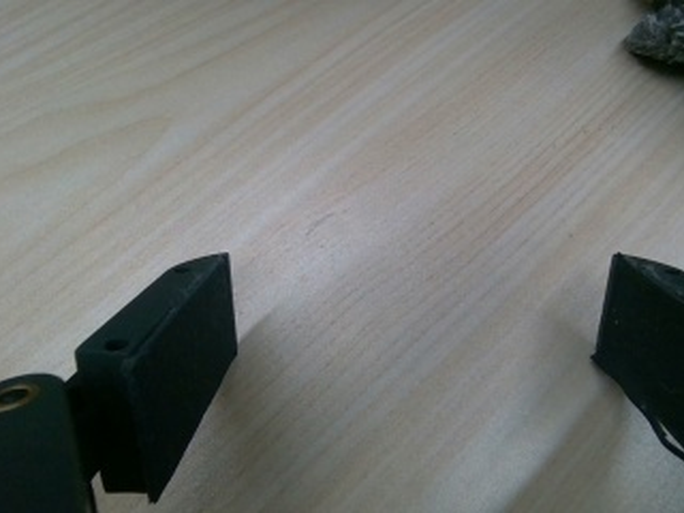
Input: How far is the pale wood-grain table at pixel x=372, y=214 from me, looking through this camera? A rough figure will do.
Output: 5 inches
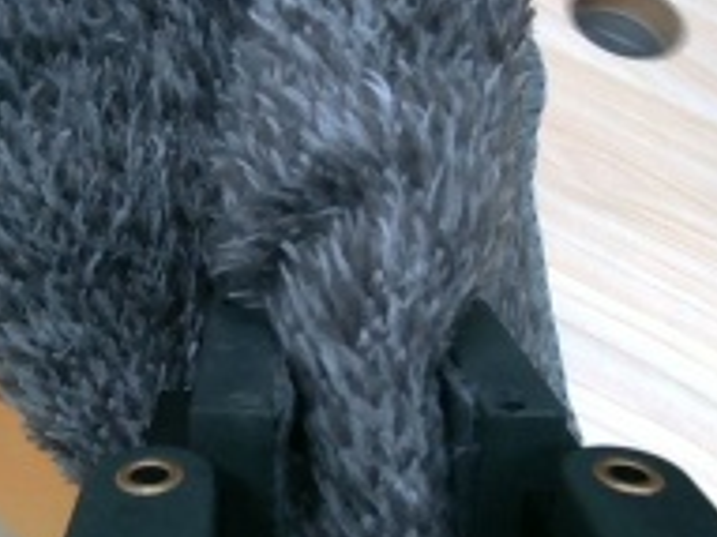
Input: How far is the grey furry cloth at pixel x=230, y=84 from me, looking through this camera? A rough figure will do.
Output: 4 inches
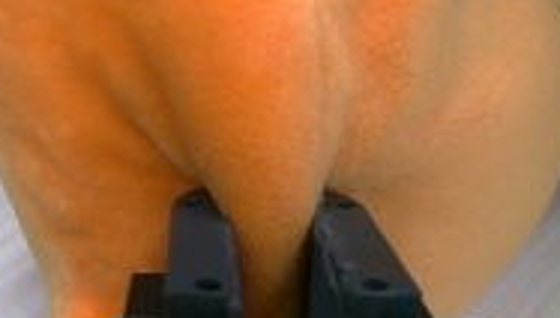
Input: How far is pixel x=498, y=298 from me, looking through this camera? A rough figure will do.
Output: 7 inches
